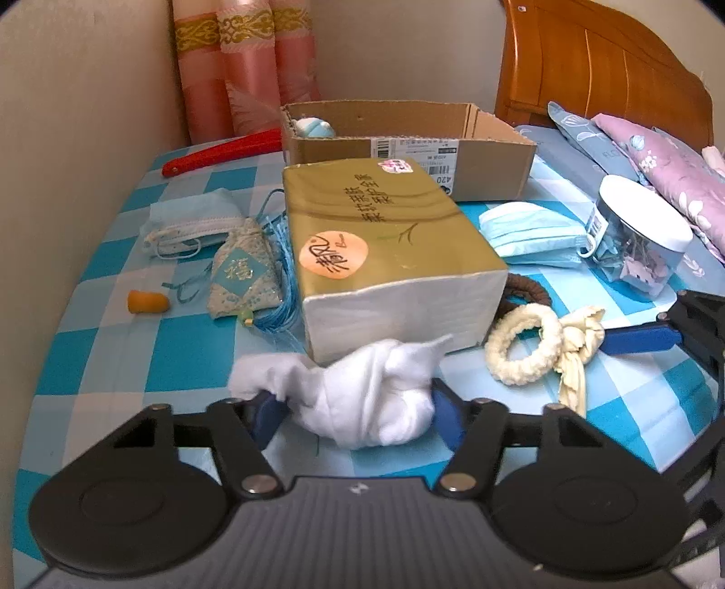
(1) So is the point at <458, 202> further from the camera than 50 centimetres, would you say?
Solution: no
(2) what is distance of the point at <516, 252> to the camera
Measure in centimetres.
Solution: about 22.6 centimetres
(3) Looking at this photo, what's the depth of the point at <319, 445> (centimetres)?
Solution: about 14.7 centimetres
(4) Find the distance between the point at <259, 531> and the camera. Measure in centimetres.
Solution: about 4.5 centimetres
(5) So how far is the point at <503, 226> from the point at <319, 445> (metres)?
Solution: about 0.205 metres
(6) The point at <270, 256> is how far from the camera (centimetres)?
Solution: about 22.0 centimetres
